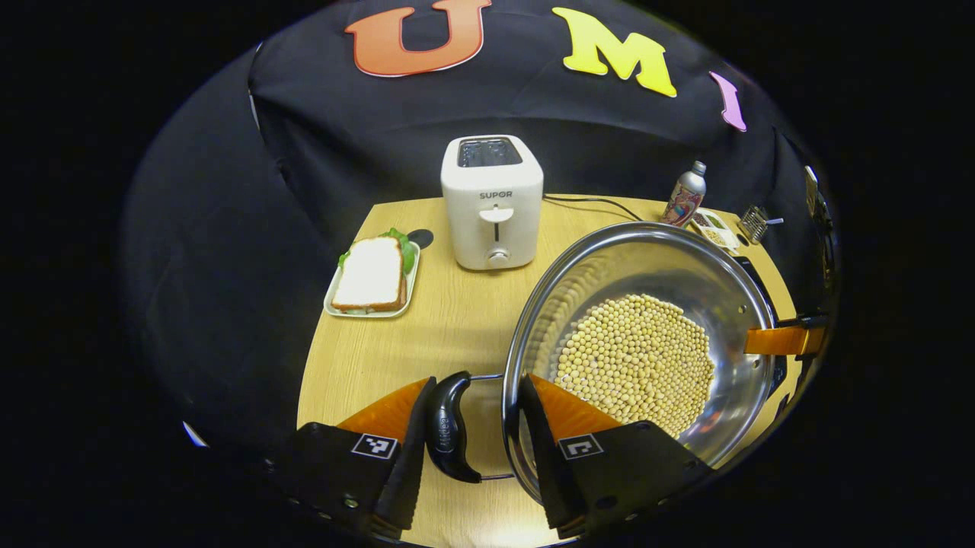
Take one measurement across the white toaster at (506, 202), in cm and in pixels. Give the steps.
Physical span ≈ 10.5 cm
Edges: (445, 202), (541, 202)
Span in the image = 541 - 445 = 96 px
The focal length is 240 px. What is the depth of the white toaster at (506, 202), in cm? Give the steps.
Depth = focal length × physical span / span in the image = 240 × 10.5 / 96 = 26.2 cm
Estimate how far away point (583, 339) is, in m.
0.172
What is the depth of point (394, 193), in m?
0.518
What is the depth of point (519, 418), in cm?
9.6
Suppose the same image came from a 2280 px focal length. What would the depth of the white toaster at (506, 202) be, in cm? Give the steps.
Depth = focal length × physical span / span in the image = 2280 × 10.5 / 96 = 249.4 cm
